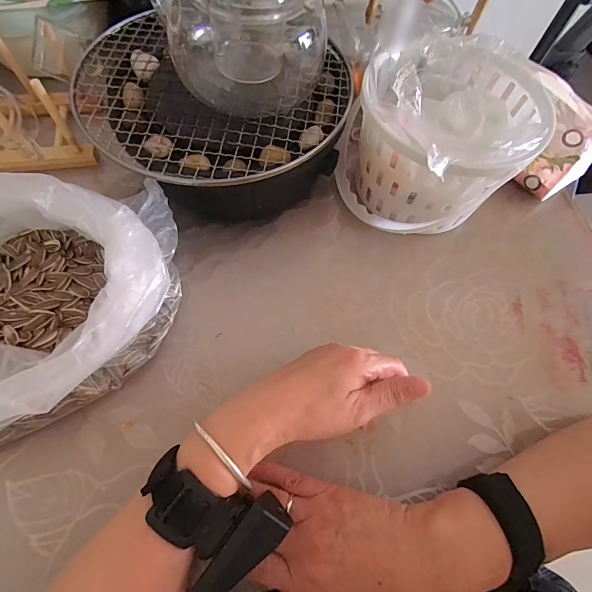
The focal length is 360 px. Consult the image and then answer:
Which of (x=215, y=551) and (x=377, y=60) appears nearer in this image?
(x=215, y=551)

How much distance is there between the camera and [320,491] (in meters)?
0.273

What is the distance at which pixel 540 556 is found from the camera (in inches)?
9.31

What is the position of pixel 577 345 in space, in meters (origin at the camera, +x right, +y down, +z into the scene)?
(0.283, 0.050, 0.360)

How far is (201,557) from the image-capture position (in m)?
0.230

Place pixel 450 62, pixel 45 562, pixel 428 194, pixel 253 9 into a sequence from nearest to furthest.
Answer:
1. pixel 45 562
2. pixel 253 9
3. pixel 428 194
4. pixel 450 62

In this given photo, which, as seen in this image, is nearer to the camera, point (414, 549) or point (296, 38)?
point (414, 549)

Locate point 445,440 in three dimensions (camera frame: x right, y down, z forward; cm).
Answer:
(13.3, 12.8, 31.7)

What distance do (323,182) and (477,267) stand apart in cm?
20.2

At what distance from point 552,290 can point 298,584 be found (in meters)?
0.375

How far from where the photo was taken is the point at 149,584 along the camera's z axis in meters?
0.256

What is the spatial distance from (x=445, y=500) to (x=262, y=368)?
0.575 ft

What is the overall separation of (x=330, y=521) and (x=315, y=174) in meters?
0.349

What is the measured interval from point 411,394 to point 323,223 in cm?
22.5

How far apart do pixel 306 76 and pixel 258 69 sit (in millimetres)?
44

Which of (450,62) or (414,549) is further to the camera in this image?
(450,62)

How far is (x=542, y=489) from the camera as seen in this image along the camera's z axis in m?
0.255

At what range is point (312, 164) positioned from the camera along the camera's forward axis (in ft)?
1.379

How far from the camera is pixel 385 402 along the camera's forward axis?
256 mm

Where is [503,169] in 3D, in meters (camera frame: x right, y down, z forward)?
(0.178, -0.108, 0.307)

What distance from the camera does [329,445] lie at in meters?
0.307

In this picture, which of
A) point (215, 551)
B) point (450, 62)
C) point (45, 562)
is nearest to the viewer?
point (215, 551)

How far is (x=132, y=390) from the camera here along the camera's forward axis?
319 millimetres
